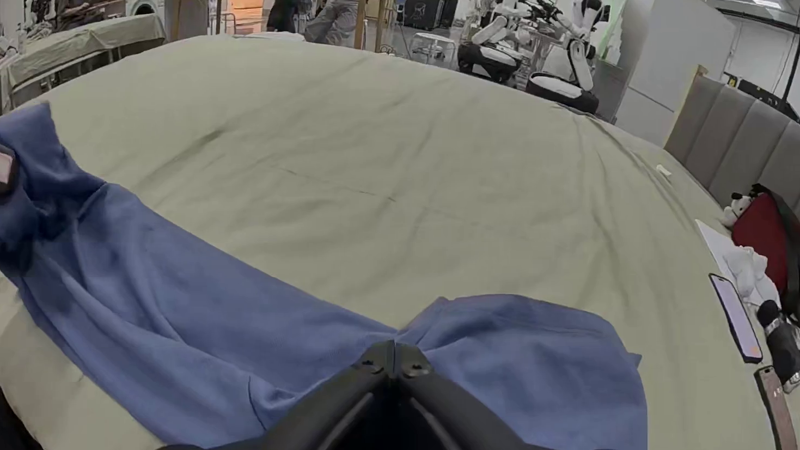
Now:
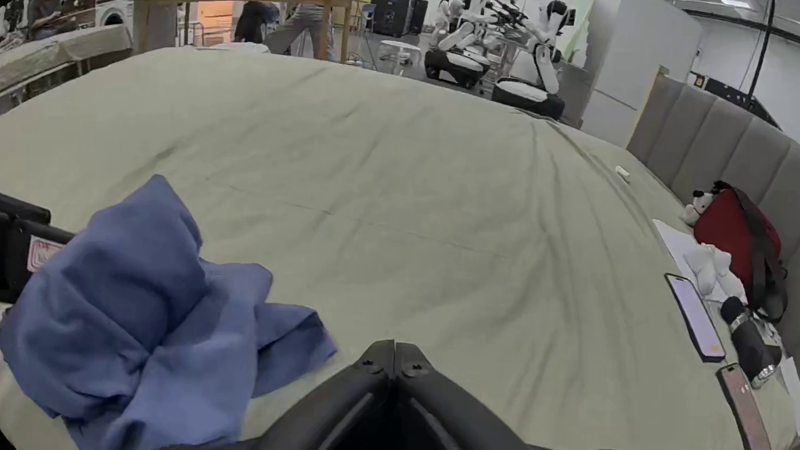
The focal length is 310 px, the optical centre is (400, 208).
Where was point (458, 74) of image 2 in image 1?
[491, 68]
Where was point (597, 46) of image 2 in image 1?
[631, 43]
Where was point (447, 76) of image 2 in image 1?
[480, 70]
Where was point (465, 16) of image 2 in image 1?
[498, 10]
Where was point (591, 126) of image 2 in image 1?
[627, 124]
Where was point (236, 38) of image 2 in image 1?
[268, 29]
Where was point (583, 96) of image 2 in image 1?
[617, 93]
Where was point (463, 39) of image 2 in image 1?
[496, 33]
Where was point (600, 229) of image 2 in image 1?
[648, 226]
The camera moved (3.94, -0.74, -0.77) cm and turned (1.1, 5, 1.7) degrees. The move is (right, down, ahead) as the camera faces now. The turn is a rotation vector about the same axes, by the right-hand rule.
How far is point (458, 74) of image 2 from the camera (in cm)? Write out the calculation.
Same point in image 1: (491, 68)
Lens distortion: too large to triangulate
Depth ≈ 337.7 cm
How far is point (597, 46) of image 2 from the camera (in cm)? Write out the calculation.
Same point in image 1: (631, 43)
Lens distortion: too large to triangulate
Depth ≈ 251.1 cm
